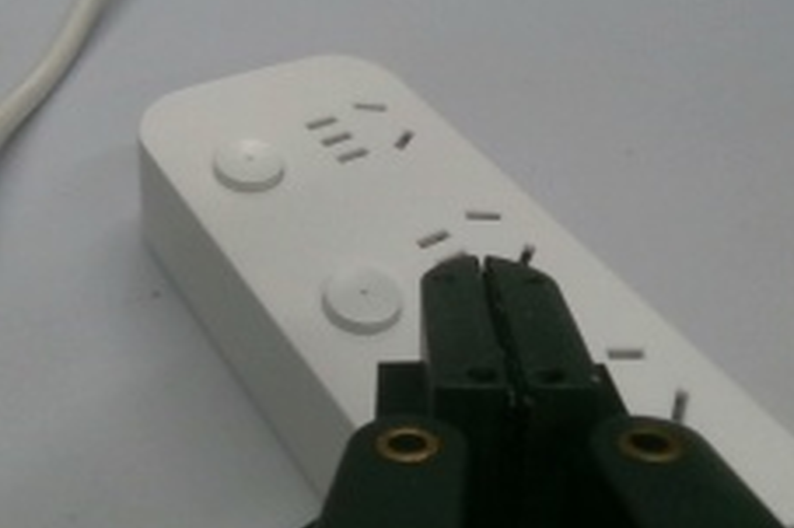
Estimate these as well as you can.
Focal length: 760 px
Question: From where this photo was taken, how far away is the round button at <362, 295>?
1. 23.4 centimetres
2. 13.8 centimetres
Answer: 2

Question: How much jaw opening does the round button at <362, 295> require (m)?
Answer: 0.014 metres.

